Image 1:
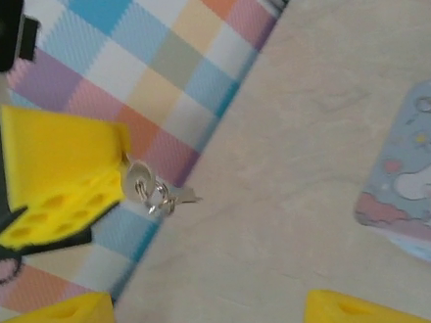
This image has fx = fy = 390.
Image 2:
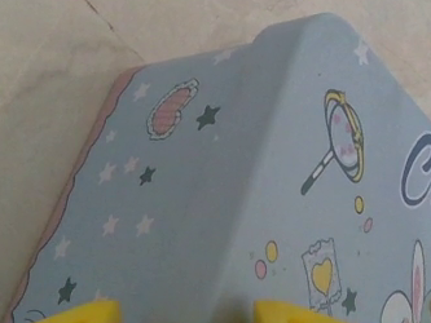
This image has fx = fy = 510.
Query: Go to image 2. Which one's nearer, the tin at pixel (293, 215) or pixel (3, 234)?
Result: the tin at pixel (293, 215)
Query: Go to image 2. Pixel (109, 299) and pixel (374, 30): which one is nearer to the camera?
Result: pixel (109, 299)
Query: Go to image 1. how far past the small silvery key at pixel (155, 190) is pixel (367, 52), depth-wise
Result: 0.385 metres
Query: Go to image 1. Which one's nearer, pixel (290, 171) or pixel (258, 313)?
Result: pixel (258, 313)
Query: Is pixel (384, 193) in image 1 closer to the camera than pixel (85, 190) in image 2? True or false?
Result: false
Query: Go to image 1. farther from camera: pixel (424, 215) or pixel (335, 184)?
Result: pixel (335, 184)
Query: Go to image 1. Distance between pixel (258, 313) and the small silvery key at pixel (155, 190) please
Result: 0.346 metres
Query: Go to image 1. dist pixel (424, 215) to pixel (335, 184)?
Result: 0.180 metres
